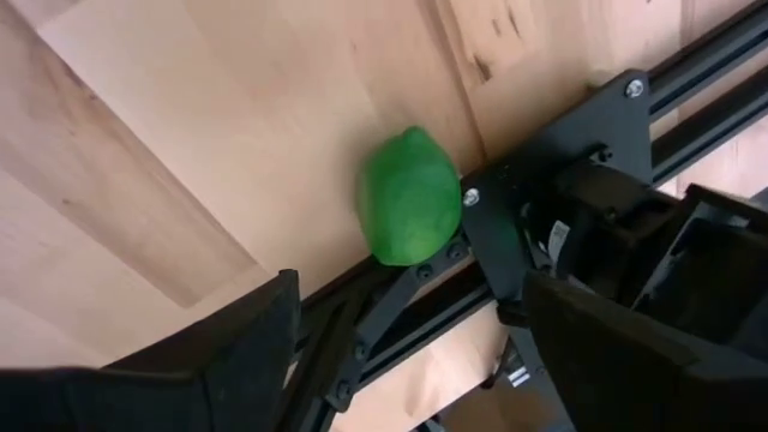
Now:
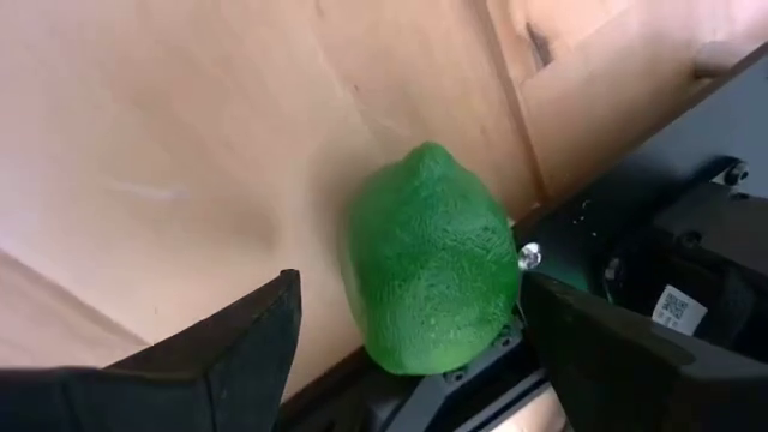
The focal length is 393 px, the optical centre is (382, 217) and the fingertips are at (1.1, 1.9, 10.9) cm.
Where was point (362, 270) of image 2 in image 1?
[374, 193]
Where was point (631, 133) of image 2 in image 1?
[539, 124]
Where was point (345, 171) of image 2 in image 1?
[364, 140]
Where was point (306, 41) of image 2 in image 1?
[346, 64]
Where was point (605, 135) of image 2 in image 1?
[528, 124]
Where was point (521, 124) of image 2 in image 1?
[471, 114]
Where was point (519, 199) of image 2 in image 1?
[469, 162]
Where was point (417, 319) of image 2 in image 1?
[400, 221]
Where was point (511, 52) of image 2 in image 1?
[465, 72]
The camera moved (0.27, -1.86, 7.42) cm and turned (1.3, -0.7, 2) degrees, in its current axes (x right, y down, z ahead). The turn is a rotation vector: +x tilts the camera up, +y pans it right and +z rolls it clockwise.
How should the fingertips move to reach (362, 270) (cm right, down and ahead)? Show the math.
Same point in image 1: (374, 193)
Lens distortion: small
Without the rotation = (374, 193) rotated by (-1.3, 0.7, -2) degrees = (378, 202)
Shift in y = 202 - 270 = -68 px
Pixels from centre = 202 - 217 = -15 px
Depth = (focal length × move down - pixels from centre × move ahead) / shift = (393 × (-1.86) - (-15) × 7.42) / (-68) = (-730.98 - (-111.3)) / (-68) = -619.68 / (-68) = 9.1 cm
Right of the camera = (x - centre x) × depth / focal length = (362 - 382) × 9.1 / 393 = -0.5 cm
Down from the camera = (y - centre y) × depth / focal length = (270 - 217) × 9.1 / 393 = 1.2 cm
From the fingertips = (right, down, depth) - fingertips = (-0.5, 1.2, 9.1) - (1.1, 1.9, 10.9) = (-1.6, -0.7, -1.8) cm
Would closing now pinch that exact spot? maybe
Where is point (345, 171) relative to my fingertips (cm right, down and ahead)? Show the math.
Same point in image 1: (364, 140)
Lens distortion: small
Without the rotation = (364, 140) rotated by (-1.3, 0.7, -2) degrees = (366, 150)
Shift in x = 366 - 345 = 21 px
Pixels from centre = 366 - 382 = -16 px
Depth = (focal length × move right - pixels from centre × move ahead) / shift = (393 × 0.27 - (-16) × 7.42) / 21 = (106.11 - (-118.72)) / 21 = 224.83 / 21 = 10.7 cm
Right of the camera = (x - centre x) × depth / focal length = (345 - 382) × 10.7 / 393 = -1.0 cm
Down from the camera = (y - centre y) × depth / focal length = (171 - 217) × 10.7 / 393 = -1.3 cm
From the fingertips = (right, down, depth) - fingertips = (-1.0, -1.3, 10.7) - (1.1, 1.9, 10.9) = (-2.1, -3.2, -0.2) cm
Would closing now pinch that exact spot? no
